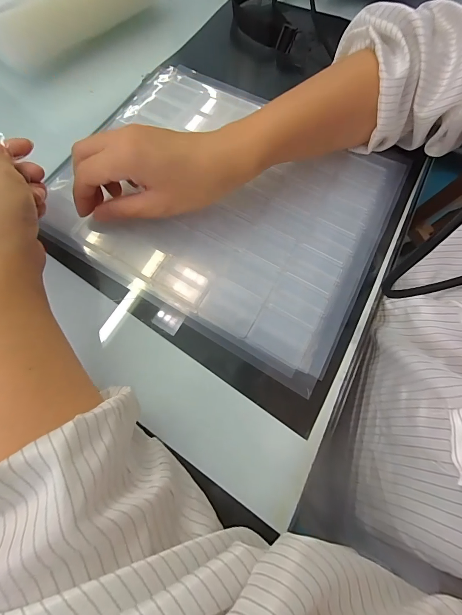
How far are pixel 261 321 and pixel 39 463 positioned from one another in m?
0.16

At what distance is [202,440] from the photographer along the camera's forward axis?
237 mm

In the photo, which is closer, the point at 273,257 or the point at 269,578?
the point at 269,578

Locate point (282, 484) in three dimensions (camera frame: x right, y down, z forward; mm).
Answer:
(32, 108, 232)

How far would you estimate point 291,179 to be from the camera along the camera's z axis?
0.28 metres

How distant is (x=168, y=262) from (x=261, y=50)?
33.2 centimetres

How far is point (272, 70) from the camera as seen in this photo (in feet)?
1.19

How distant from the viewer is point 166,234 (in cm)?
25.6

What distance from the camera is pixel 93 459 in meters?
0.15

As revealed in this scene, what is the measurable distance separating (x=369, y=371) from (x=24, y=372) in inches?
9.78

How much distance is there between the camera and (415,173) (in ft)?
0.99

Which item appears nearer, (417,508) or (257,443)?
(417,508)

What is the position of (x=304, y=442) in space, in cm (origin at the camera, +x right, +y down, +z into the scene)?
(4.9, 8.6, 23.9)

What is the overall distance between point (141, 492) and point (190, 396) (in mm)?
81

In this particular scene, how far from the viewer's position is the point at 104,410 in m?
0.16

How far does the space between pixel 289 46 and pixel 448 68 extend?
0.674 ft

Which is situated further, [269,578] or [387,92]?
[387,92]

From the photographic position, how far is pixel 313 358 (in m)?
0.24

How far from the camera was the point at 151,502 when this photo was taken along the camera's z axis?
164 millimetres

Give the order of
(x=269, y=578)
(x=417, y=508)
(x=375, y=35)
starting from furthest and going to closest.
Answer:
(x=375, y=35), (x=417, y=508), (x=269, y=578)

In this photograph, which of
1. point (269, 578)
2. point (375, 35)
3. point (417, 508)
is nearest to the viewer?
point (269, 578)

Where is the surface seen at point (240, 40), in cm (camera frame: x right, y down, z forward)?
(1.3, -36.5, 36.6)

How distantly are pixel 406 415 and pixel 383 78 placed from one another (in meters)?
0.23
